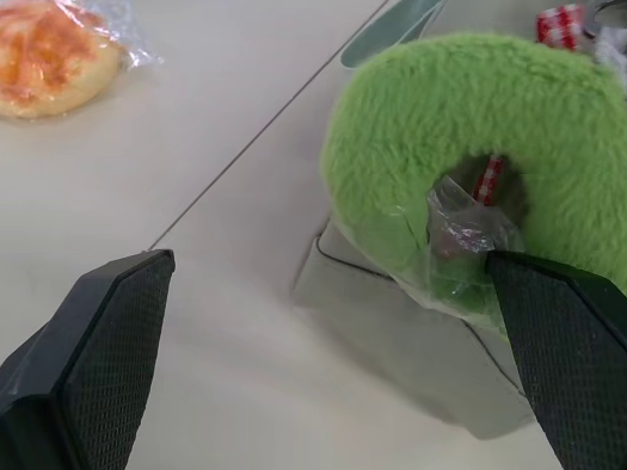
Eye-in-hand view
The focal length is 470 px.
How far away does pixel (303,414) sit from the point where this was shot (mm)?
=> 188 millimeters.
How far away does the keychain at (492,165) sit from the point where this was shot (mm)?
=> 97 millimeters.
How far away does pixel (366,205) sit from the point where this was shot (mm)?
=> 97 millimeters.
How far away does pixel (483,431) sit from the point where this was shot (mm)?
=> 179 millimeters.
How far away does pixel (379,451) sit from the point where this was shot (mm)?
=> 182 millimeters.
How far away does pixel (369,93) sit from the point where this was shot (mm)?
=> 100 millimeters.
